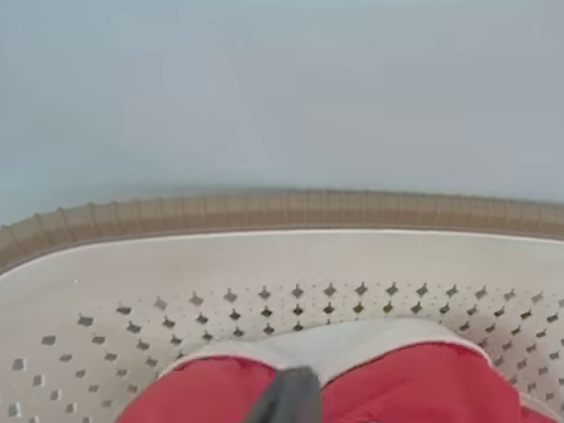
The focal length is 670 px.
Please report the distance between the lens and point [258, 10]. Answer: 19.7 centimetres, roughly.
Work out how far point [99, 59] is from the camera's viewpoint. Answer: Somewhere near 21.7 centimetres.
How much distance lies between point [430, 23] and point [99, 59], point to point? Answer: 9.5 centimetres
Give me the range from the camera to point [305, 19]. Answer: 19.9 centimetres or so.
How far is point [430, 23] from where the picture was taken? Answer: 19.6 centimetres.
